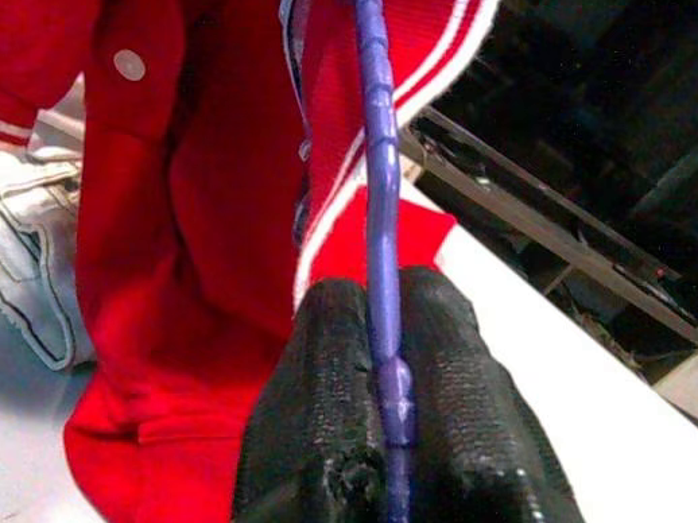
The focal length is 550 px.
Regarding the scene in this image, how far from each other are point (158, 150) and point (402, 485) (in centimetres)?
17.1

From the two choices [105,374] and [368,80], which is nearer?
[368,80]

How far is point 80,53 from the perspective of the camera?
16.5cm

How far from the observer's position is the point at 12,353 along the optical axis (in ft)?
0.72

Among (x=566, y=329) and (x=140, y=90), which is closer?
(x=140, y=90)

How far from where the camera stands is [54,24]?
0.497ft

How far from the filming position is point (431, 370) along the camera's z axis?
6.8cm

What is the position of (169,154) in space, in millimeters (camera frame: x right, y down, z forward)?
(-70, -42, 207)

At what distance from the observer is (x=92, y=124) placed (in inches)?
7.55

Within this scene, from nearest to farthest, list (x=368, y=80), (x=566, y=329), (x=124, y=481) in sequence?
(x=368, y=80)
(x=124, y=481)
(x=566, y=329)

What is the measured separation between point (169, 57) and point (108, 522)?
16.0 centimetres

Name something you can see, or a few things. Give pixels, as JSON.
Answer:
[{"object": "blue hanger", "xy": [382, 124]}]

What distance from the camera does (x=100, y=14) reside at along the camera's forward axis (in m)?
0.16

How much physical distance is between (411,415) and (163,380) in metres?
0.18

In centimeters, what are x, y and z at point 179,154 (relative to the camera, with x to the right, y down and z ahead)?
(-6.6, -4.2, 20.7)

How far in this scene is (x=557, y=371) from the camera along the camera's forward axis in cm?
52.2

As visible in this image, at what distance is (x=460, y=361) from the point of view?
0.222 ft

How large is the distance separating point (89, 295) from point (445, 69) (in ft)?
0.60
